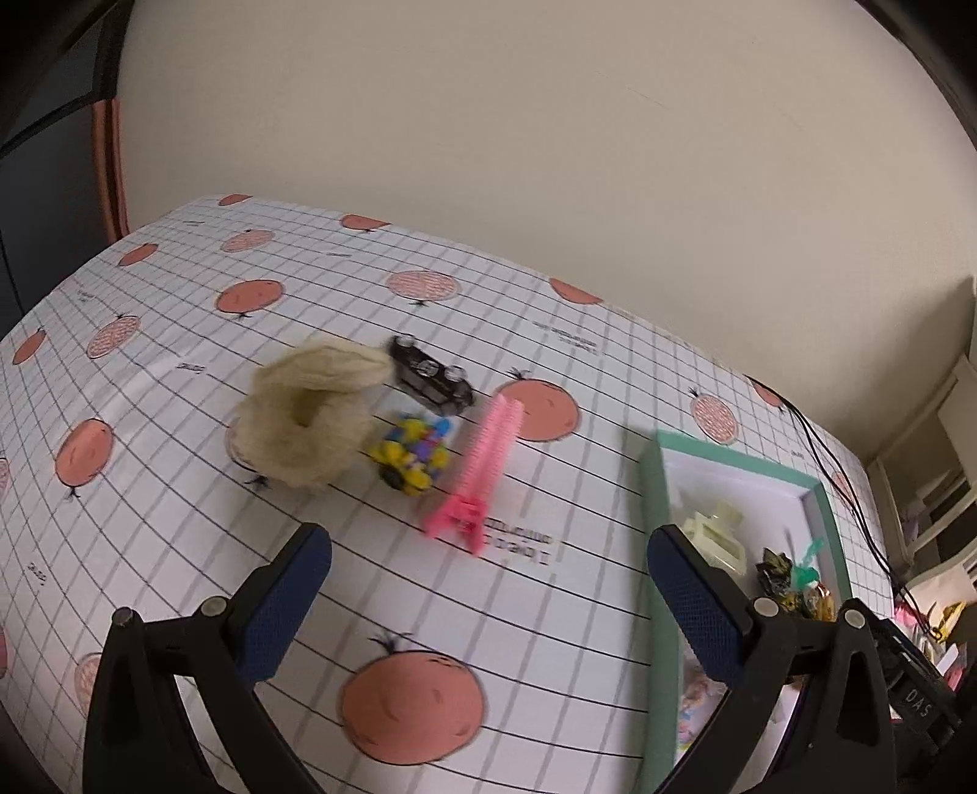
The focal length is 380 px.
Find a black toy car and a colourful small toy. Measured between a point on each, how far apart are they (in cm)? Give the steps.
Black toy car: at (443, 387), depth ≈ 23.7 cm
Colourful small toy: at (412, 456), depth ≈ 18.8 cm
Difference in the image plane ≈ 4.1 cm
Depth difference = 23.7 - 18.8 = 4.9 cm
Total distance = √(difference in the image plane² + depth difference²) = √(4.1² + 4.9²) = 6.4 cm
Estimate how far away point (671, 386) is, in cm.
34.6
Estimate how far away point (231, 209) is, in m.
0.427
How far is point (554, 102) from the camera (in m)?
0.311
